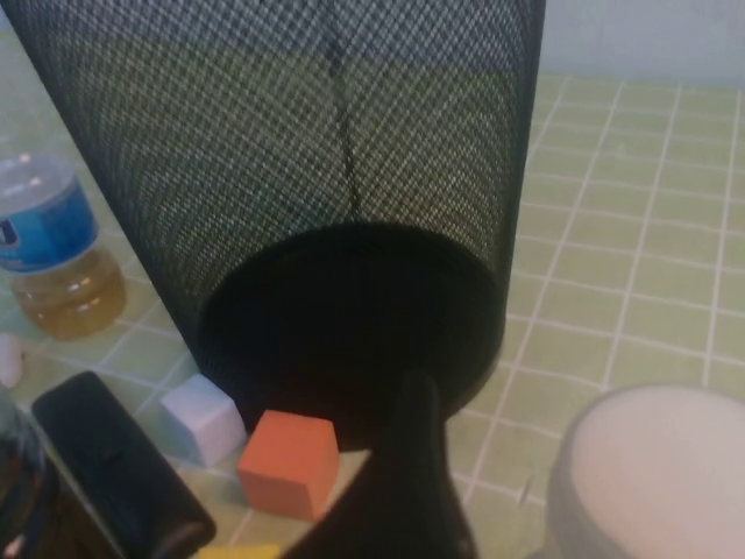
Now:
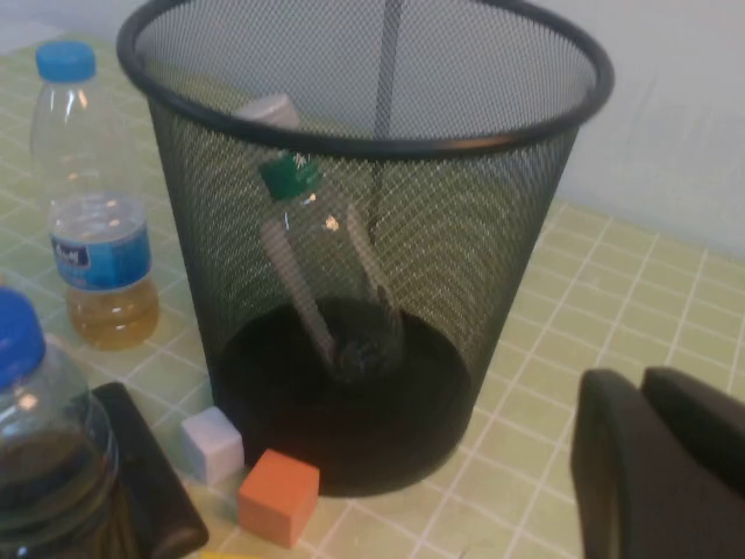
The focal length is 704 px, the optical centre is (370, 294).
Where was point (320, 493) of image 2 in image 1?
[341, 449]
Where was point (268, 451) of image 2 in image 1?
[267, 412]
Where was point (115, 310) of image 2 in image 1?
[71, 289]
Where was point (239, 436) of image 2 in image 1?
[231, 402]
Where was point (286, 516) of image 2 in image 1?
[302, 485]
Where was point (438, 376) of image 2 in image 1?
[451, 278]
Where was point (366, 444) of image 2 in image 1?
[382, 379]
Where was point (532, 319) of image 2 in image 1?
[556, 205]
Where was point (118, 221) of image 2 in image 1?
[38, 180]
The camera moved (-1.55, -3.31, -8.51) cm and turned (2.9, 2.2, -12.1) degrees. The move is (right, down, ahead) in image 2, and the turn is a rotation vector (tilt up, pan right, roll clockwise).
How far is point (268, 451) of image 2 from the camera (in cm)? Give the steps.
Same point in image 1: (267, 412)
Lens distortion: small
Without the rotation = (267, 412) rotated by (-2.9, -2.2, 12.1) degrees = (212, 422)
Parallax in x = 212 - 268 = -56 px
Pixels from centre = 212 - 370 = -158 px
Depth = (focal length * move right - pixels from centre * move ahead) / parallax = (704 * (-1.55) - (-158) * (-8.51)) / (-56) = (-1091.2 - 1344.58) / (-56) = -2435.78 / (-56) = 43.5 cm
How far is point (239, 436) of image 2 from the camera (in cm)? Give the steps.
Same point in image 1: (231, 402)
Lens distortion: small
Without the rotation = (231, 402) rotated by (-2.9, -2.2, 12.1) degrees = (178, 405)
Parallax in x = 178 - 239 = -61 px
Pixels from centre = 178 - 370 = -192 px
Depth = (focal length * move right - pixels from centre * move ahead) / parallax = (704 * (-1.55) - (-192) * (-8.51)) / (-61) = (-1091.2 - 1633.92) / (-61) = -2725.12 / (-61) = 44.7 cm
